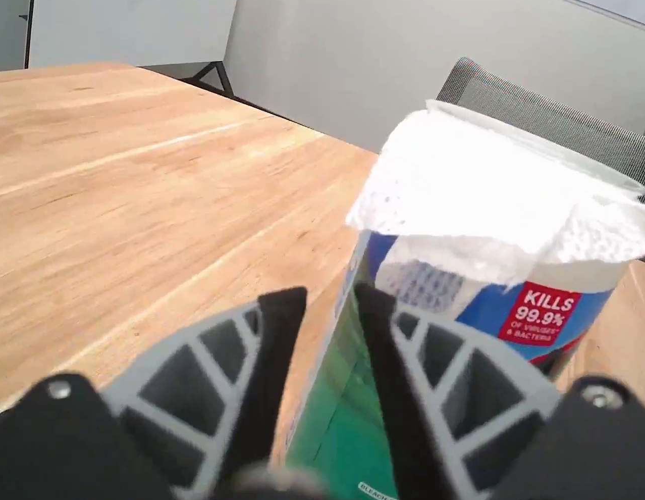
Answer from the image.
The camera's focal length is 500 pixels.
**Question:** Say the depth of the spot at pixel [407, 70].
**Answer:** approximately 2391 millimeters

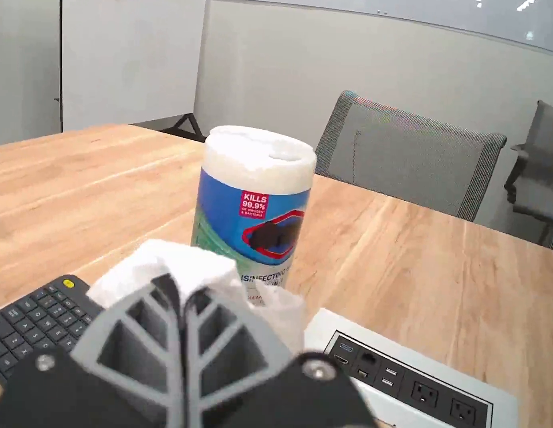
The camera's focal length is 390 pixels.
**Question:** Say the depth of the spot at pixel [437, 52].
**Answer:** approximately 2288 millimeters

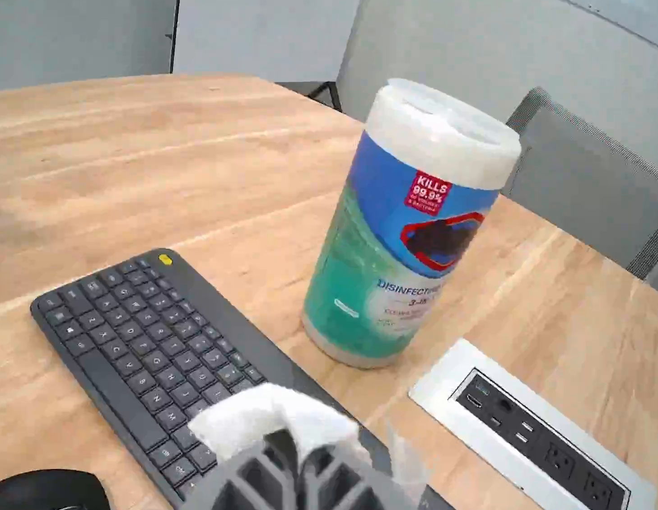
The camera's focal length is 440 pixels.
**Question:** Say the depth of the spot at pixel [165, 411].
**Answer:** approximately 276 millimeters

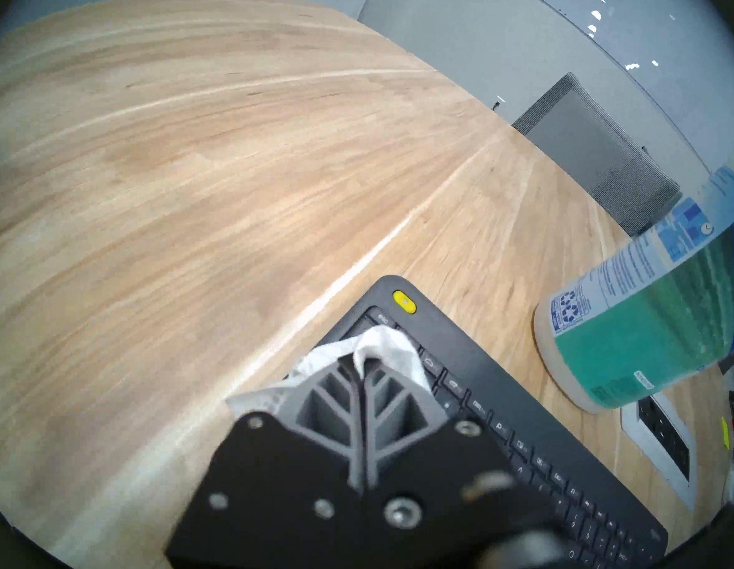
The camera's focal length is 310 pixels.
**Question:** Say the depth of the spot at pixel [268, 428].
**Answer:** approximately 67 millimeters

